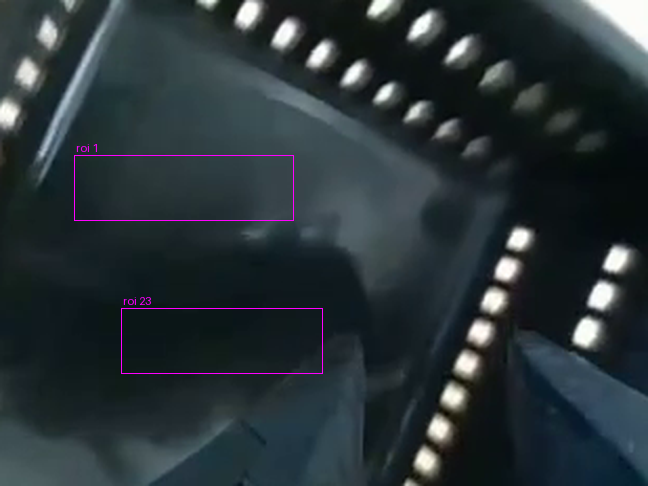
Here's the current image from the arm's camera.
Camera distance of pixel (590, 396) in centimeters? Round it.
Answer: 8 cm
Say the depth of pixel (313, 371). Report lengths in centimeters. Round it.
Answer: 9 cm
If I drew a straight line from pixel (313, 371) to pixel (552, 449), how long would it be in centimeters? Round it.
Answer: 3 cm
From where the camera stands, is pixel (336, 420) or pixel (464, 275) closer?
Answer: pixel (336, 420)
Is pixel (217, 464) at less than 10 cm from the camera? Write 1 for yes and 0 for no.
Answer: 1
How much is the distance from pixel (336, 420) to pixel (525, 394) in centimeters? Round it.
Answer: 3 cm
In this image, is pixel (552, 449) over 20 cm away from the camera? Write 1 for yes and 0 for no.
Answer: 0
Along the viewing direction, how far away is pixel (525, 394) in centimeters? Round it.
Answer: 9 cm
